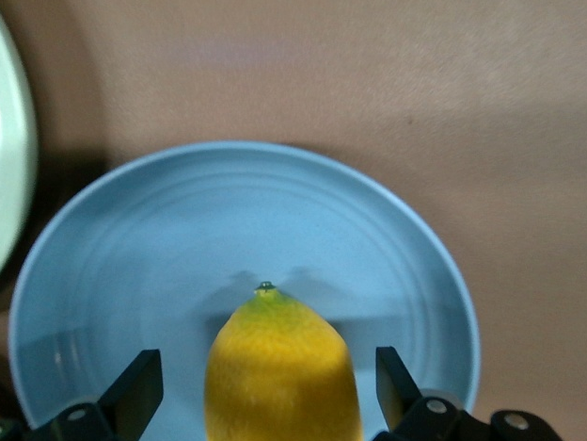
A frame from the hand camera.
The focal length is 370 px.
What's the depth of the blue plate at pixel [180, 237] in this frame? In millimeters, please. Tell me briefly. The blue plate at pixel [180, 237] lies at roughly 159 mm from the camera.
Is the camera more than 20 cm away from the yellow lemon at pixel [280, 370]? nope
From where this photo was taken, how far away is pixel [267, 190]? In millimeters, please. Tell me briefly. Pixel [267, 190] is at a depth of 148 mm.
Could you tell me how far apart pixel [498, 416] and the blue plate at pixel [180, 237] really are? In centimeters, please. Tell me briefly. distance from pixel [498, 416] to the blue plate at pixel [180, 237] is roughly 13.0 cm
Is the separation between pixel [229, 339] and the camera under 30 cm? yep
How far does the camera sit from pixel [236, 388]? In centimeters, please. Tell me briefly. The distance between the lens and pixel [236, 388] is 12.4 cm.
